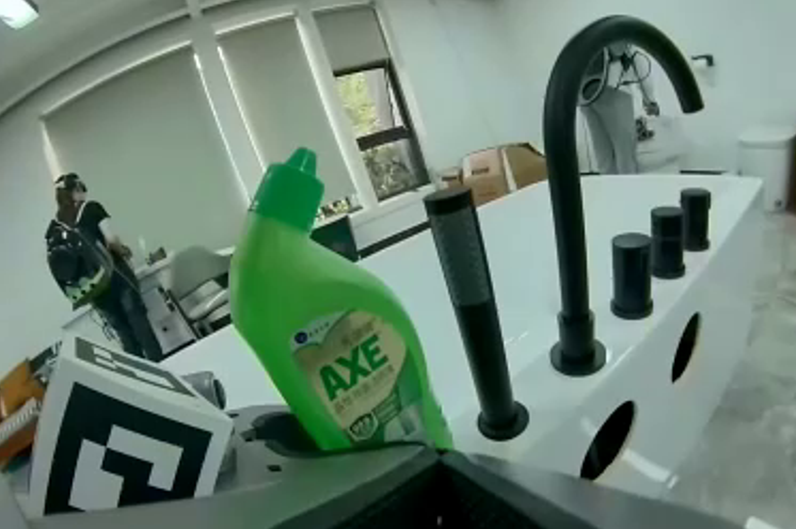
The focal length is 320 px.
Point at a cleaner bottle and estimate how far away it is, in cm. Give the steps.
Position in the image: (319, 318)
Edges: (262, 365), (388, 290)
Size in the image = √((388 - 262)² + (365 - 290)²) = 147 px
Real size ≈ 7.2 cm
Distance = focal length × real size / size in the image = 320 × 7.2 / 147 = 15.7 cm
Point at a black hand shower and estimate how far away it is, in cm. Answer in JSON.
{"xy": [470, 318], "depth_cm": 19.5}
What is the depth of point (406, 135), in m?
3.30
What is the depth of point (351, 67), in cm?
274.8
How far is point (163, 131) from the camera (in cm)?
208.4
